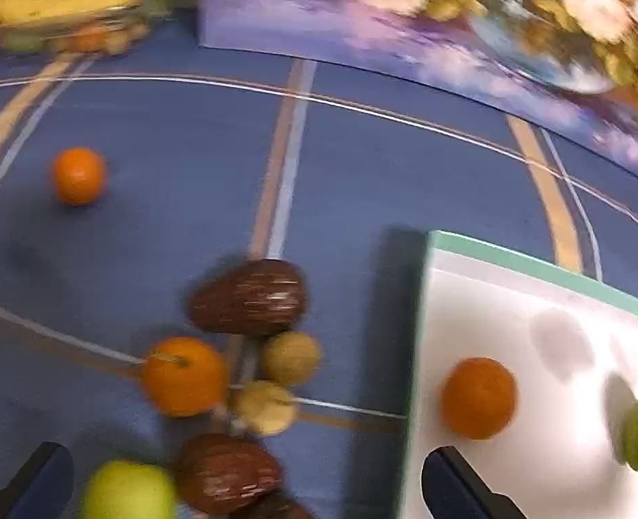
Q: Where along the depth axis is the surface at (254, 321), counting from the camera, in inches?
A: 7.2 in.
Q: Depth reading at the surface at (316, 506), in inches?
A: 6.4 in.
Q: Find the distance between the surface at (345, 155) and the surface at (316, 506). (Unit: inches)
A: 8.3 in.
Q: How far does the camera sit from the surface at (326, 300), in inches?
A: 8.6 in.
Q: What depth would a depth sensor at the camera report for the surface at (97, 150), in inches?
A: 9.8 in.
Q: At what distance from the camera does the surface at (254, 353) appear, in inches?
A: 7.7 in.
